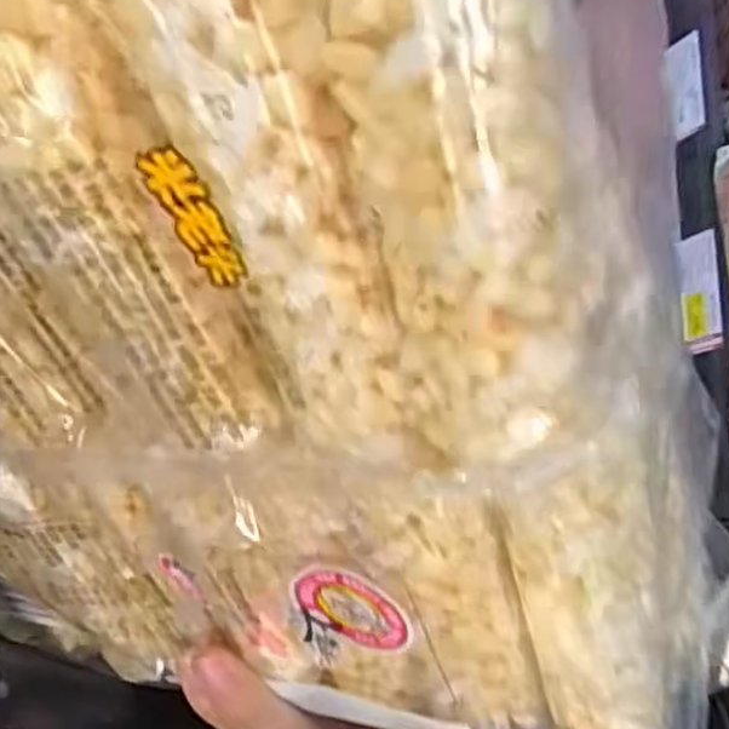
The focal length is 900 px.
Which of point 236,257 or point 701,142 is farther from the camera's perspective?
point 701,142

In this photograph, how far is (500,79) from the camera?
0.118m

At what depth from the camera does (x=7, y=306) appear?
0.586 feet

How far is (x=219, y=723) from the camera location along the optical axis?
0.260 metres

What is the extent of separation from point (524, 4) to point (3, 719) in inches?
9.78

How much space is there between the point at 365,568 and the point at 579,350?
76mm

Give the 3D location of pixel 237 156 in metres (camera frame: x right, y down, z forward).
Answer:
(-0.019, -0.030, 0.131)

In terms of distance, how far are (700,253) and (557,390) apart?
68.8 cm

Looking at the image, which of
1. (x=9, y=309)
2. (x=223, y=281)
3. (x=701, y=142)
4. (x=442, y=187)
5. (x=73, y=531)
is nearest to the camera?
(x=442, y=187)

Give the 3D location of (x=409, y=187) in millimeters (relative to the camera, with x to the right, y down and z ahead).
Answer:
(6, -25, 128)

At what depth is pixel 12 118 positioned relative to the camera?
144mm

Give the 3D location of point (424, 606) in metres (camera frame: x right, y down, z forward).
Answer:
(0.013, 0.054, 0.202)

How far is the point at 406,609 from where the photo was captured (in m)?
0.203

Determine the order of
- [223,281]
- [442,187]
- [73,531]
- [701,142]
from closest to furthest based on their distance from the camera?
[442,187] → [223,281] → [73,531] → [701,142]

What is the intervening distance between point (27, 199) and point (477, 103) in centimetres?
7.8

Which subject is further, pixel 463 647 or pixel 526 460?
pixel 463 647

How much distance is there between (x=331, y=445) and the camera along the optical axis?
0.172m

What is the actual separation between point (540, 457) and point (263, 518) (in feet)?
0.253

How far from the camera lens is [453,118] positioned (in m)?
0.119

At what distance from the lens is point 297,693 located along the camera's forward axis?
251mm

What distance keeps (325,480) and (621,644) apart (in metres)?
0.071

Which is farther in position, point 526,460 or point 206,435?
point 206,435

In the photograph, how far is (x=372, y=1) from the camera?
4.57 inches
